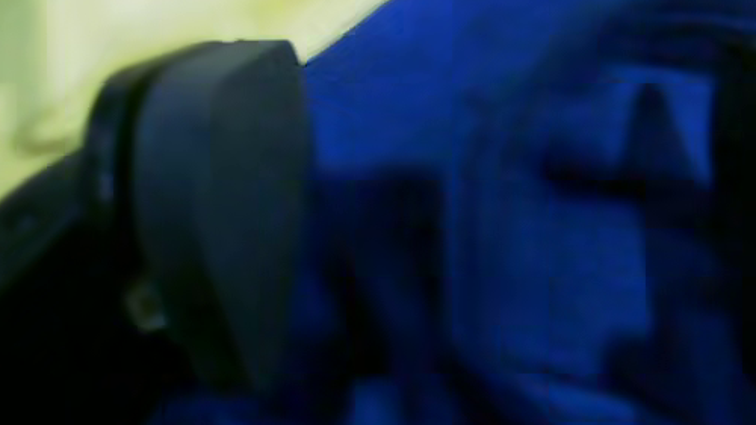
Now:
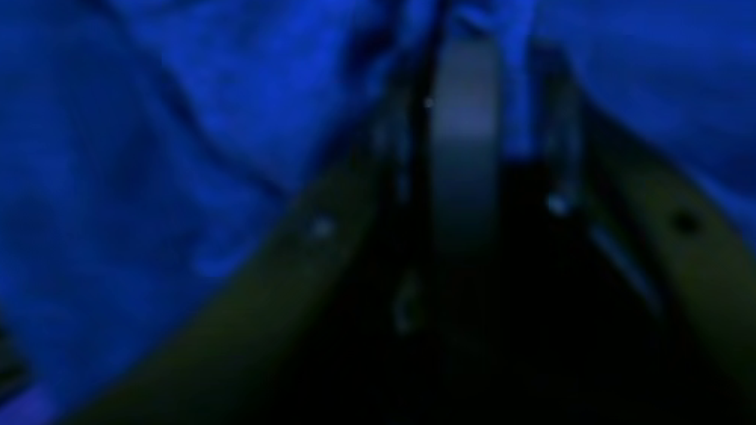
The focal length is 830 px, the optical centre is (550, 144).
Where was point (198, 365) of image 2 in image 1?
on the gripper
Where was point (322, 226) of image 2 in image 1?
on the gripper
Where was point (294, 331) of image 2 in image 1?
on the gripper
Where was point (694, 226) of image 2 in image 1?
on the gripper
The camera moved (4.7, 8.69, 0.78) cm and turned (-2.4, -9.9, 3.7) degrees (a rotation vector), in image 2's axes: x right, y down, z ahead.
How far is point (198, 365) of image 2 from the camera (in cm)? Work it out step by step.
In image 1: it moves with the camera, so can't triangulate
Depth ≈ 6.5 cm
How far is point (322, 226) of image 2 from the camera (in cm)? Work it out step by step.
In image 1: it moves with the camera, so can't triangulate
Depth ≈ 8.5 cm
